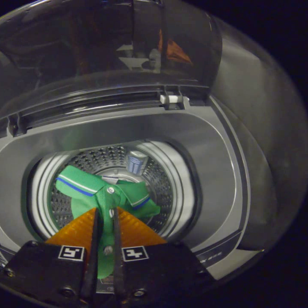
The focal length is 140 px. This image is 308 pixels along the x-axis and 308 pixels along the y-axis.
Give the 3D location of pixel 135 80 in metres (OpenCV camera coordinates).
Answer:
(-0.017, -0.109, 0.153)

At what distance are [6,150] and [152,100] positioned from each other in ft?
0.769

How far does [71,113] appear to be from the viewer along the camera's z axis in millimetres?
155

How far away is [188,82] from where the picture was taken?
17.6 cm

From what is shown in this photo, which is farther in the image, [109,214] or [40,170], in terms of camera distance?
[40,170]

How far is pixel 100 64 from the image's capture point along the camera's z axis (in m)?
0.117

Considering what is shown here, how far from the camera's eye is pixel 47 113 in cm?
14.1

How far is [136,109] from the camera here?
0.177 metres

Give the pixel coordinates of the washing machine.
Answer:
(12, 171)

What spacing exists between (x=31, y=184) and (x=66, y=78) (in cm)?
20.9

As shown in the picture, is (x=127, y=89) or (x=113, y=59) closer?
(x=113, y=59)

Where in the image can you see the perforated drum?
(162, 193)

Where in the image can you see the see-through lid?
[90, 55]

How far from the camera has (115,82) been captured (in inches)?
5.80

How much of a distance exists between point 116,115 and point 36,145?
0.432ft

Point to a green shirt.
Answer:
(106, 194)

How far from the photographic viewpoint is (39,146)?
15.3 cm

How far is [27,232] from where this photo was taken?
0.337 feet

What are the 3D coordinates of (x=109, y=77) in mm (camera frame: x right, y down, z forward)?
(-46, -108, 138)

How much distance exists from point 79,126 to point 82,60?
0.098 metres

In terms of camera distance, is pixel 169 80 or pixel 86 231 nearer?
pixel 86 231
